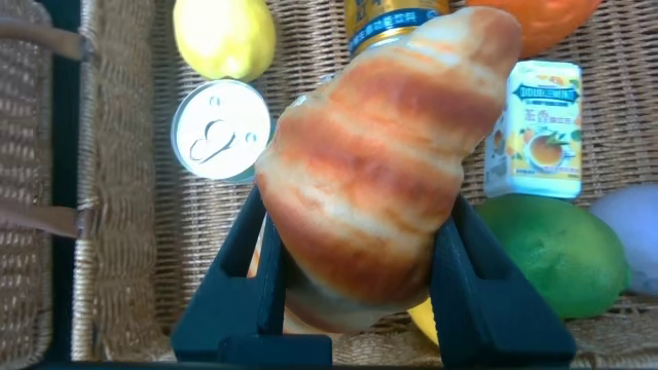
Compared with the juice box at (535, 130), is the surface at (645, 114) farther from the camera? Return a boolean.
true
How far is the surface at (199, 133) from where the picture was taken?
21.4 cm
What's the distance to the surface at (253, 135) from the camera position?
21.0 cm
Find the real distance, not the image one, between the juice box at (535, 130) and the surface at (518, 171).
2.6 cm
Distance of the surface at (385, 93) from the lens?
8.5 cm
Could you tell me how far apart the surface at (199, 133) and the surface at (253, 135) really are?
3.6 cm
What depth does the camera see the surface at (386, 157) at?
8.3 cm
At what distance from the camera does the surface at (518, 171) appear?
18.9 cm
